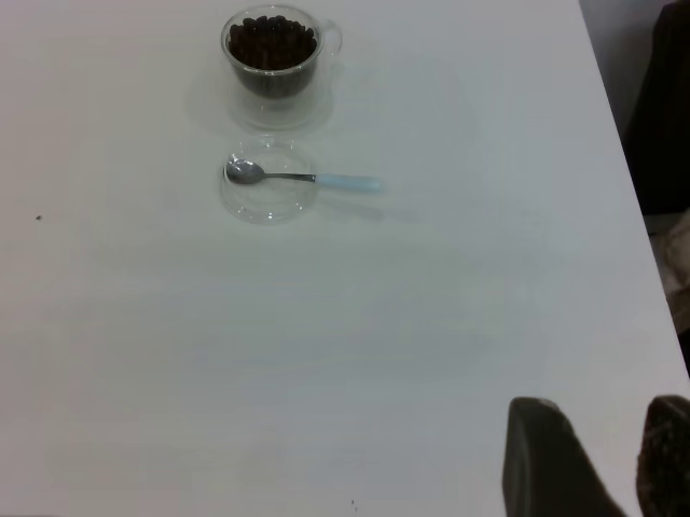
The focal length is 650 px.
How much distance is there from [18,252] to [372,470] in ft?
1.09

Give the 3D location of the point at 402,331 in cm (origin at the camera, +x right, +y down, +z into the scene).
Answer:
(4.8, 5.1, 50.5)

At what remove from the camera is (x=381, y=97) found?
0.63 metres

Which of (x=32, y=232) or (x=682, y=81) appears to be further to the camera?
(x=682, y=81)

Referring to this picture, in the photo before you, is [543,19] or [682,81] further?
[682,81]

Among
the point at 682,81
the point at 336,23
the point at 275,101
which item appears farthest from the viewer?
the point at 682,81

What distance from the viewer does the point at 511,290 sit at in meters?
0.52

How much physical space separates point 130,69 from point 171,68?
0.129ft

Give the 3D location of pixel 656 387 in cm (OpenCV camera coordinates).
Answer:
(23.1, 9.0, 48.4)

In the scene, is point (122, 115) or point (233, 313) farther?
point (122, 115)

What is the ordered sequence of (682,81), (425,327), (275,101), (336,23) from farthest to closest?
(682,81), (336,23), (275,101), (425,327)

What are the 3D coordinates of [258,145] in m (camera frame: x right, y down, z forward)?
(-0.074, -0.108, 0.598)

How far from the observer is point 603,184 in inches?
22.81

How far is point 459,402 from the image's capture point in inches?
18.75

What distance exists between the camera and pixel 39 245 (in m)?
0.54

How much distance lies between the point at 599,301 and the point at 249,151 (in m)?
0.32

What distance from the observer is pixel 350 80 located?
0.64m

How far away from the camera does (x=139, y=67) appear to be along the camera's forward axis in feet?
2.12

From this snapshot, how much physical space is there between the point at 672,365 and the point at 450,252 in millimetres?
185

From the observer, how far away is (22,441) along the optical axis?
459mm

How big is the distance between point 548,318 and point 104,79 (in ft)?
1.52

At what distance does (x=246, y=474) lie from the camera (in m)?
0.45

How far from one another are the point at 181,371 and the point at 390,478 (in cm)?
17.0
